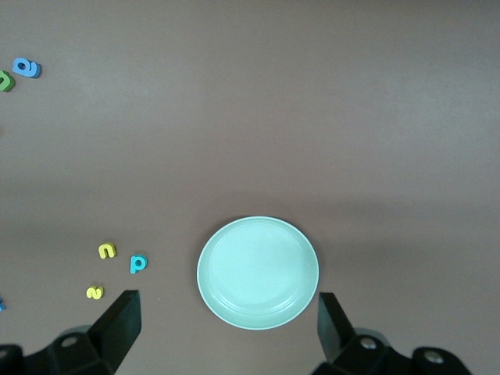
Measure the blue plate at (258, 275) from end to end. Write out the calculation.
True size ≈ 19.8 cm
Edges: (197, 273), (318, 273)
Size in the image = 318 − 197 = 121 px
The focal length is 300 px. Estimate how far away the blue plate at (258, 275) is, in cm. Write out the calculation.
Depth = focal length × true size / size in the image = 300 × 19.8 / 121 = 49.1 cm
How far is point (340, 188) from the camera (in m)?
0.493
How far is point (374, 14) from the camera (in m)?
0.448
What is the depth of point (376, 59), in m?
0.459
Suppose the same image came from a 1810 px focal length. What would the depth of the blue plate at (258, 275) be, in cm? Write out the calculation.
Depth = focal length × true size / size in the image = 1810 × 19.8 / 121 = 296.2 cm
